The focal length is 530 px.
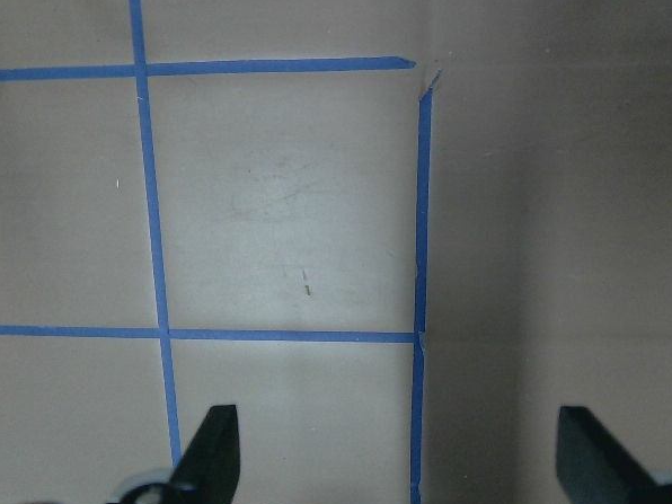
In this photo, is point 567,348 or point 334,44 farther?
point 567,348

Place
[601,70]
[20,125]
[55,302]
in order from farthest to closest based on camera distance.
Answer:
[55,302], [20,125], [601,70]

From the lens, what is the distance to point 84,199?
476mm

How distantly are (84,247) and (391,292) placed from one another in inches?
11.17

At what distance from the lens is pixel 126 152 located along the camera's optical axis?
1.516 ft

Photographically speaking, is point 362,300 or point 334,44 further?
point 362,300

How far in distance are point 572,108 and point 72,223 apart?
0.442 meters

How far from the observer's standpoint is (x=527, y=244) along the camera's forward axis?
0.447 m

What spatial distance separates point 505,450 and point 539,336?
11.8 centimetres

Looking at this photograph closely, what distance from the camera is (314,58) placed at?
1.403ft

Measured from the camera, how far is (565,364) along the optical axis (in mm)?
470

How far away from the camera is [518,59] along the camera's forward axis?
0.413 m

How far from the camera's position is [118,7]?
17.03 inches

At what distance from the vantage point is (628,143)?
0.419m

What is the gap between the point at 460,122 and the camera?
0.429 m

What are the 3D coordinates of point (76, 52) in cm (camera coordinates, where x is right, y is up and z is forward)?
(-21.8, 16.7, 44.5)

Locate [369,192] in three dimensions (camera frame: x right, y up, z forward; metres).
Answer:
(0.029, 0.051, 0.450)

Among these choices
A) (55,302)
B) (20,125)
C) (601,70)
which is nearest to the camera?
(601,70)

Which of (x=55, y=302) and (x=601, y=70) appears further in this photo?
(x=55, y=302)

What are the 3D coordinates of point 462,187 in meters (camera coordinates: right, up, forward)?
(0.107, 0.054, 0.441)

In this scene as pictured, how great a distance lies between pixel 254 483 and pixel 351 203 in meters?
0.299

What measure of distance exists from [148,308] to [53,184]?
0.138 meters

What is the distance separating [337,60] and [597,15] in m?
0.204
